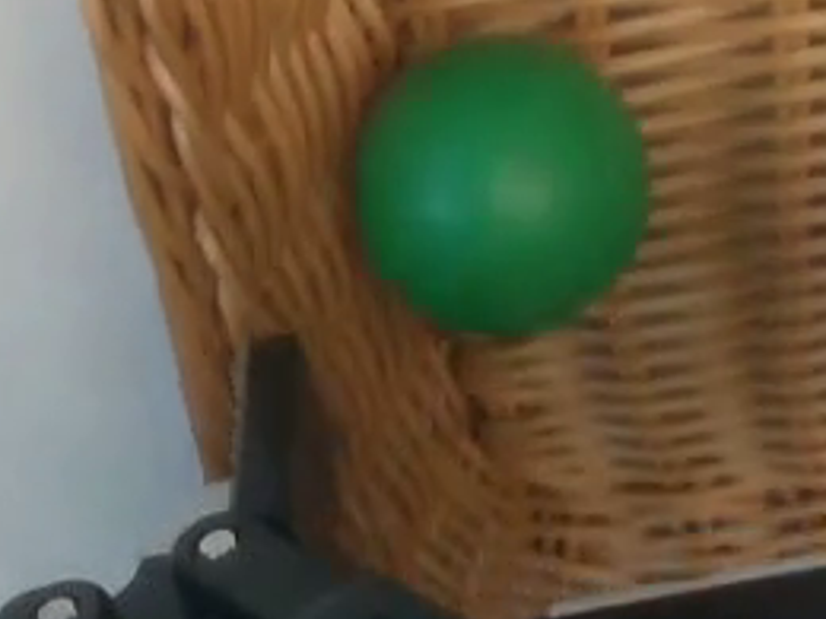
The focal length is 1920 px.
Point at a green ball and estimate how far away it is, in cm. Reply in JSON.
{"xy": [503, 153], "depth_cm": 27.7}
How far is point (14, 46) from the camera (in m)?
0.325
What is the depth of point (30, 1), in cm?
32.0
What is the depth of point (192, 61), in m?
0.257
